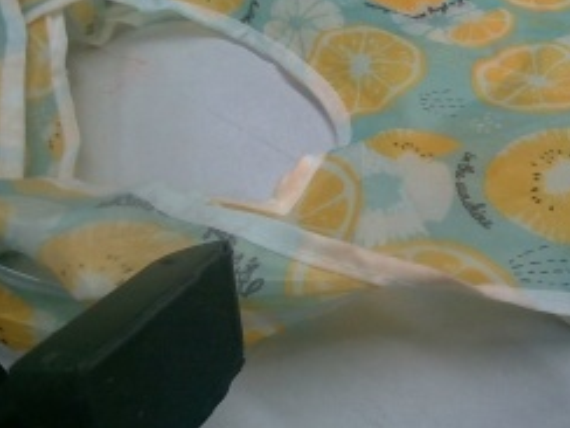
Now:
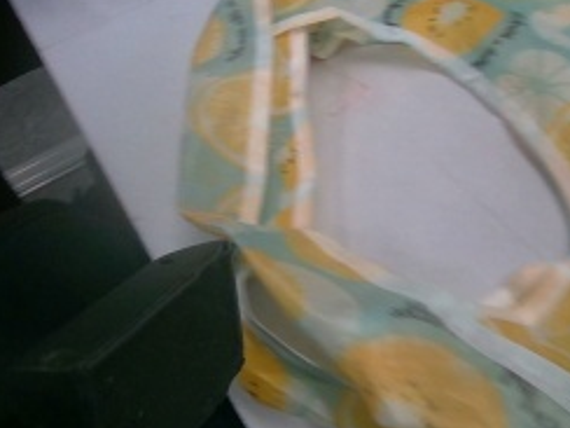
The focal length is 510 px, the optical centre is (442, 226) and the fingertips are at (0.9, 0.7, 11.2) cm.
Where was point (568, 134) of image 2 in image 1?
[326, 57]
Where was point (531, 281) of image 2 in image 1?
[287, 179]
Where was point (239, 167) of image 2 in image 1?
out of view
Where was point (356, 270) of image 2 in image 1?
[84, 191]
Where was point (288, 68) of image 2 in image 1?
[47, 52]
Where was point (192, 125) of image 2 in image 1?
out of view
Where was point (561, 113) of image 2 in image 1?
[318, 41]
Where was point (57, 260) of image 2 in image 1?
out of view
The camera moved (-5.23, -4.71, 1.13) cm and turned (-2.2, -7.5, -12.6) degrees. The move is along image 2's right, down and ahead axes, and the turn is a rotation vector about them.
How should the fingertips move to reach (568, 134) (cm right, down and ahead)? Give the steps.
Same point in image 1: (326, 57)
Lens distortion: small
With the camera's turn undone = (326, 57) rotated by (2.2, 7.5, 12.6) degrees = (434, 24)
Shift in x = 434 - 568 = -134 px
Pixels from centre = 434 - 442 = -8 px
Depth = (focal length * move right - pixels from centre * move ahead) / shift = (510 * (-5.23) - (-8) * 1.13) / (-134) = (-2667.3 - (-9.04)) / (-134) = -2658.26 / (-134) = 19.8 cm
Right of the camera = (x - centre x) * depth / focal length = (568 - 442) * 19.8 / 510 = 4.9 cm
Down from the camera = (y - centre y) * depth / focal length = (134 - 226) * 19.8 / 510 = -3.6 cm
From the fingertips = (right, down, depth) - fingertips = (4.9, -3.6, 19.8) - (0.9, 0.7, 11.2) = (4.0, -4.3, 8.6) cm
Is that point where the fingertips would close? no
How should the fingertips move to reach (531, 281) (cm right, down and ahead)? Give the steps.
Same point in image 1: (287, 179)
Lens distortion: small
With the camera's turn undone = (287, 179) rotated by (2.2, 7.5, 12.6) degrees = (372, 136)
Shift in x = 372 - 531 = -159 px
Pixels from centre = 372 - 442 = -70 px
Depth = (focal length * move right - pixels from centre * move ahead) / shift = (510 * (-5.23) - (-70) * 1.13) / (-159) = (-2667.3 - (-79.1)) / (-159) = -2588.2 / (-159) = 16.3 cm
Right of the camera = (x - centre x) * depth / focal length = (531 - 442) * 16.3 / 510 = 2.8 cm
Down from the camera = (y - centre y) * depth / focal length = (281 - 226) * 16.3 / 510 = 1.8 cm
From the fingertips = (right, down, depth) - fingertips = (2.8, 1.8, 16.3) - (0.9, 0.7, 11.2) = (1.9, 1.1, 5.1) cm
Is that point where the fingertips would close? no
